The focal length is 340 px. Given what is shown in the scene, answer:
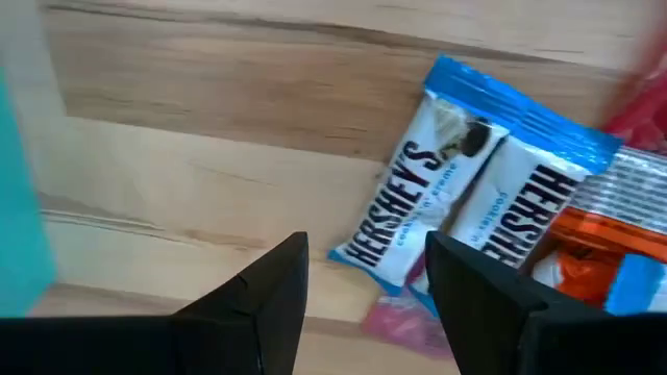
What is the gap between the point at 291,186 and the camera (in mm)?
133

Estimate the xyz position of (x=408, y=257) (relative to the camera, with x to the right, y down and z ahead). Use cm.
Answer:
(2.7, 2.8, 13.5)

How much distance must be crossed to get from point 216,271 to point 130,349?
127mm

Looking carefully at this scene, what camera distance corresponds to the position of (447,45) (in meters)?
0.106

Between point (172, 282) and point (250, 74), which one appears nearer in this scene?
point (250, 74)

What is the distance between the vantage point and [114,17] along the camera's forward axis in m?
0.105

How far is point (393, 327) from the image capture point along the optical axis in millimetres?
170

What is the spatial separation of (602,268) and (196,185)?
0.505 ft

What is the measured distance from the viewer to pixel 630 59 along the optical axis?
0.105 metres

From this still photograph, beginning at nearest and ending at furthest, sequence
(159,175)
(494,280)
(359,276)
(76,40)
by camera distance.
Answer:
(494,280)
(76,40)
(159,175)
(359,276)

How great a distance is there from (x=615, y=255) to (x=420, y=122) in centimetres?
8.1

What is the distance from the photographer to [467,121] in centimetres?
11.1

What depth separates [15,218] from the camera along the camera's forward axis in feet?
0.440

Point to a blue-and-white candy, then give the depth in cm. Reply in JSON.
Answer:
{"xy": [400, 224], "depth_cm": 13.0}

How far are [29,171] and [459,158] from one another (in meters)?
0.165

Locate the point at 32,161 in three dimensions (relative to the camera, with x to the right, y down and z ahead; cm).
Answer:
(-12.0, -1.0, 13.1)

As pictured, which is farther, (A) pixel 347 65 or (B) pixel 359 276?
(B) pixel 359 276

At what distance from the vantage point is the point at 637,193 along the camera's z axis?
10.8 centimetres
